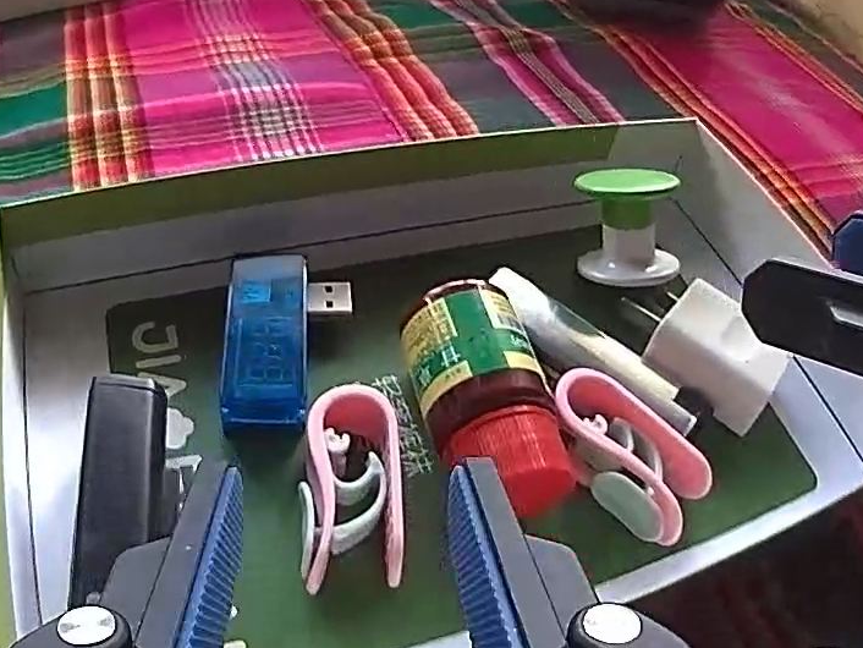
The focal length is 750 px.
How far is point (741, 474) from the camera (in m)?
0.19
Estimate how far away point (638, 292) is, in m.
0.23
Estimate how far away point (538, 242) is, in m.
0.25
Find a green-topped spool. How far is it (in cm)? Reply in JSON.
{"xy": [628, 221], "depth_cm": 22.2}
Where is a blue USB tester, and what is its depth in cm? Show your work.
Pixel: (268, 345)
Opposite edges: (224, 344), (307, 344)
Size in pixels = 307 - 224 = 83 px
Actual size ≈ 2.2 cm
Depth = focal length × actual size / size in pixels = 750 × 2.2 / 83 = 19.9 cm
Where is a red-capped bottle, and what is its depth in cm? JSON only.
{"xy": [468, 367], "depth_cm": 17.5}
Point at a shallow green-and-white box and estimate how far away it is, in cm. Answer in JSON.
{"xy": [290, 171], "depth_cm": 22.1}
